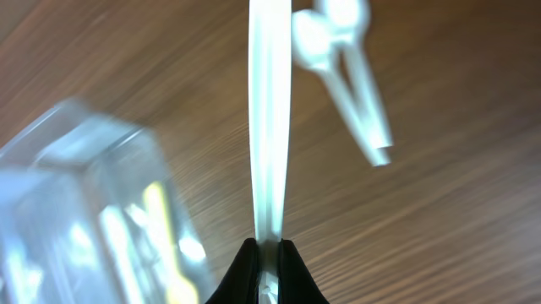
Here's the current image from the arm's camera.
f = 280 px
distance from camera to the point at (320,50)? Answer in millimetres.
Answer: 276 millimeters
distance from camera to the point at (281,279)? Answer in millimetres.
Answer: 66 millimeters
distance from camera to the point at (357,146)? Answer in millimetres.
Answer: 259 millimeters
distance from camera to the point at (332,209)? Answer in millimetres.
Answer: 262 millimeters
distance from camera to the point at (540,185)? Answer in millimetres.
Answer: 215 millimeters
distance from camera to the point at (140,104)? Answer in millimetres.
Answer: 340 millimeters
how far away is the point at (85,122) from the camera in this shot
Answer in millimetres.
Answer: 364 millimeters
